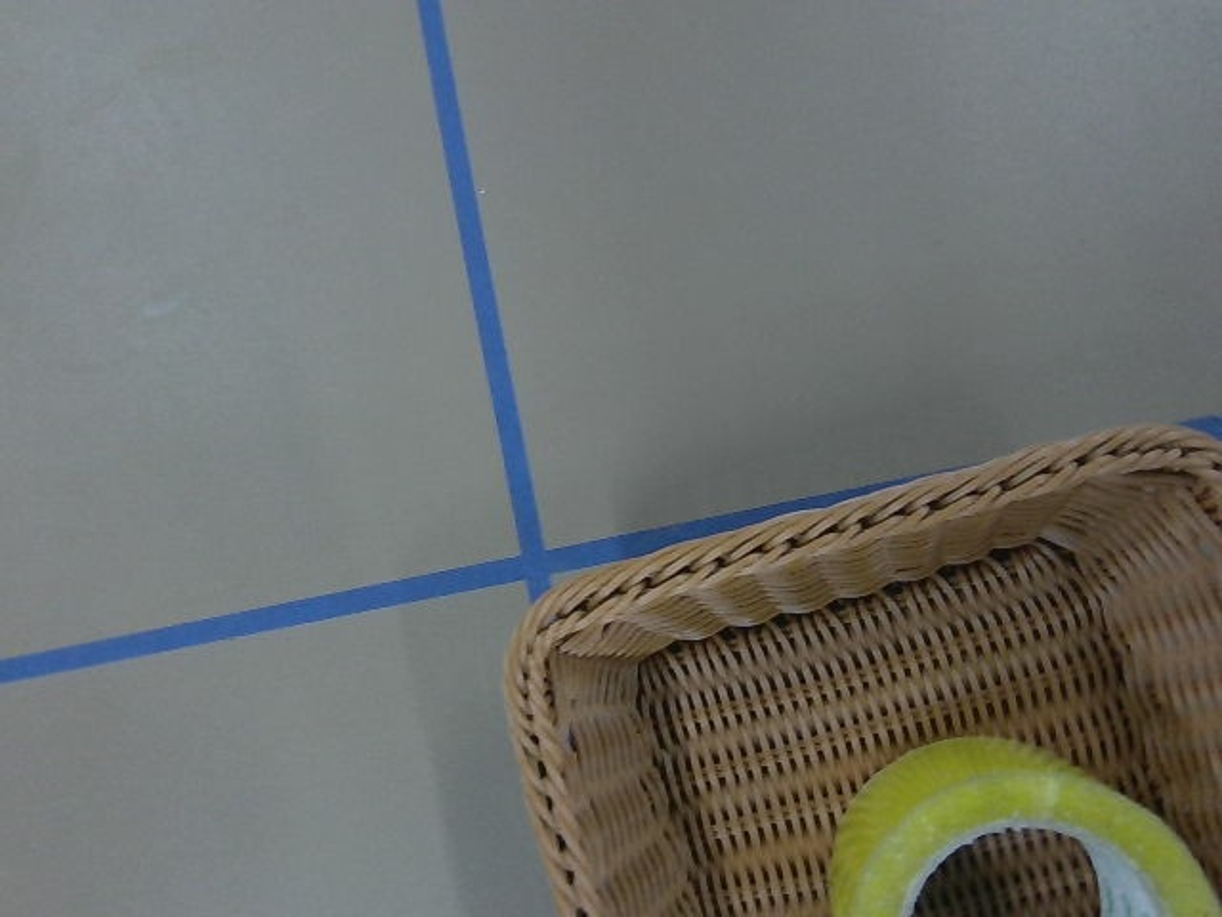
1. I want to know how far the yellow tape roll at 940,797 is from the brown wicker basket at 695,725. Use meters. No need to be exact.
About 0.09 m, straight-line.
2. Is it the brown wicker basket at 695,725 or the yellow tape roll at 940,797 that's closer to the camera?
The yellow tape roll, by the look of it.
